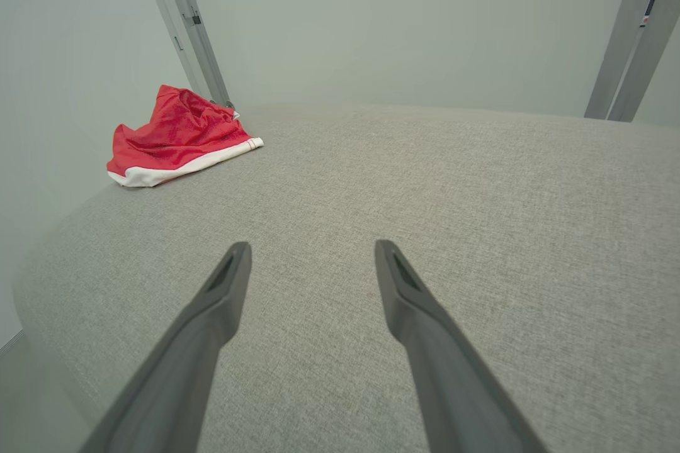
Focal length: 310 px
Physically, the garment is about 0.189 meters in length.
Looking through the camera, the garment is about 0.418 meters away.
